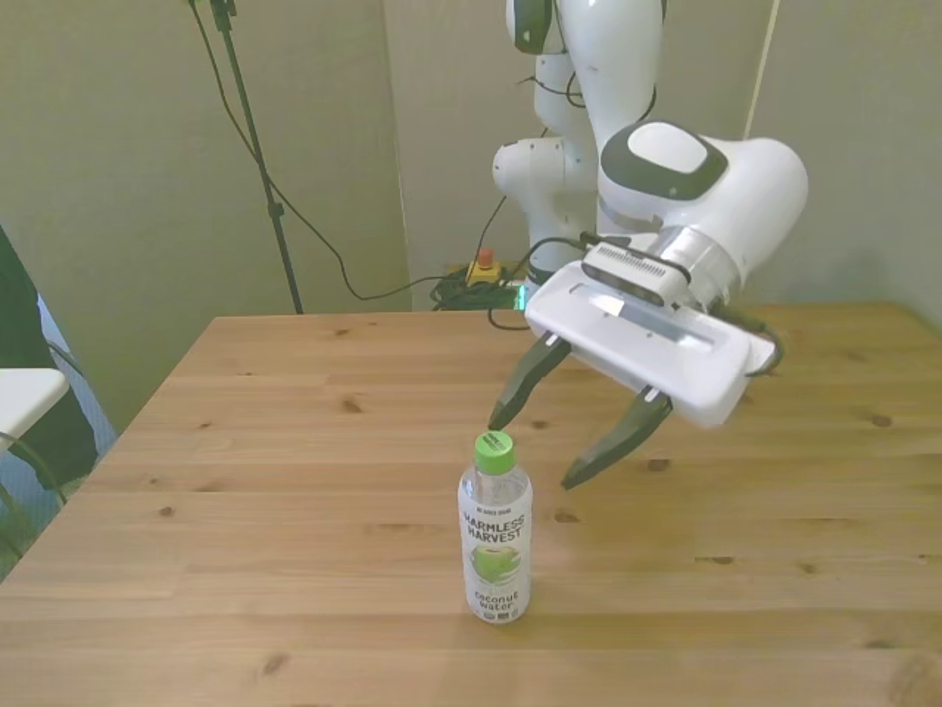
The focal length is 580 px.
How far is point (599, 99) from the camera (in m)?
0.65
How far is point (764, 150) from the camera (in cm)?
49.3
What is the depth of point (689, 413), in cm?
42.7
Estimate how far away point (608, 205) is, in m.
0.53
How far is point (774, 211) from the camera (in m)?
0.47
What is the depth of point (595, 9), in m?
0.61
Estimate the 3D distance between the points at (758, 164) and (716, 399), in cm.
22.1
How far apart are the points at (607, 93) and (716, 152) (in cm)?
20.7
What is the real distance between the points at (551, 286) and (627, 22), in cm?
30.4
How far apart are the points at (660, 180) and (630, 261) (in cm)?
7.3
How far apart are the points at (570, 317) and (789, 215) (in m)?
0.20
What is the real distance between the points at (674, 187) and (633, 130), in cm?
7.4
